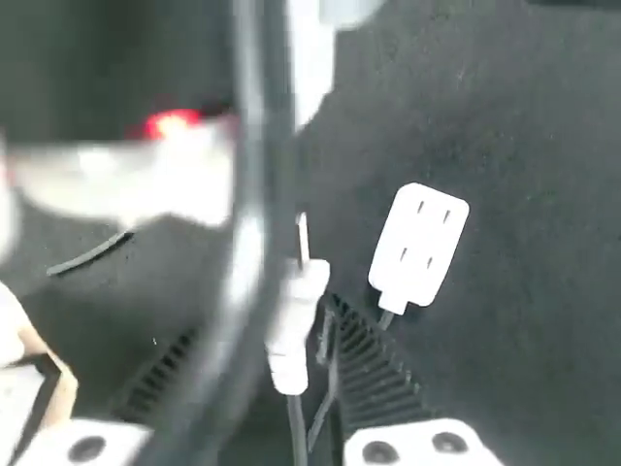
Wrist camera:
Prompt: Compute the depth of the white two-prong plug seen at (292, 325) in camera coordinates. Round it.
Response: 12 centimetres.

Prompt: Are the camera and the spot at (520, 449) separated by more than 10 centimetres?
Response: Yes.

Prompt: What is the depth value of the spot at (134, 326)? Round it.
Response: 21 centimetres.

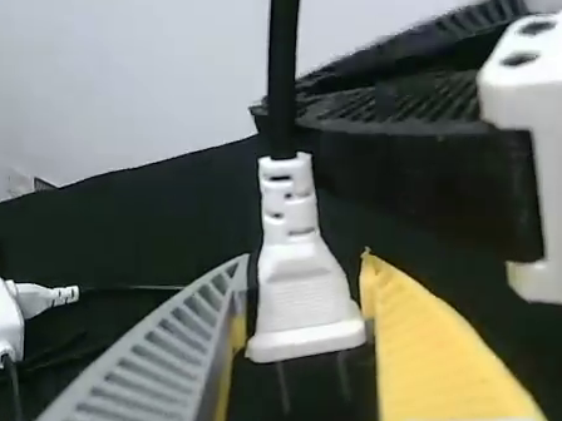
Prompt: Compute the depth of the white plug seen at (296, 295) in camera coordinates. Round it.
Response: 12 centimetres.

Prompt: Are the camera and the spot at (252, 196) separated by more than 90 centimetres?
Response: No.

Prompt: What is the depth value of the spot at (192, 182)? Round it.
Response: 53 centimetres.

